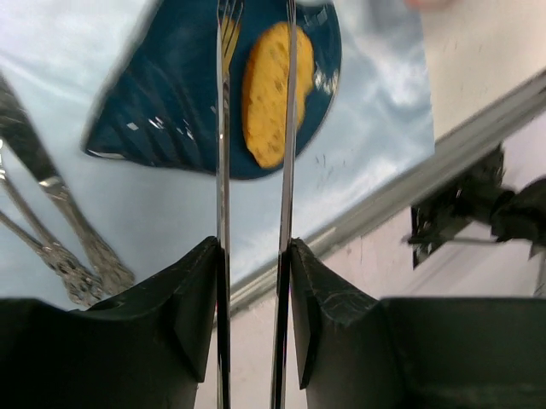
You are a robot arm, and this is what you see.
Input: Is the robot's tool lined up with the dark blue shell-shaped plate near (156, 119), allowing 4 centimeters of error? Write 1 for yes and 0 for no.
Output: 0
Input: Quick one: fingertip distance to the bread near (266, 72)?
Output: 14.8 centimeters
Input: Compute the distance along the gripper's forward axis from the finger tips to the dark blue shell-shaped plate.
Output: 11.8 centimeters
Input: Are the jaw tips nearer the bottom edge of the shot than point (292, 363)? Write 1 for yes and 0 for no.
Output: 0
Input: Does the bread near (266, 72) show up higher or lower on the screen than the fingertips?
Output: higher
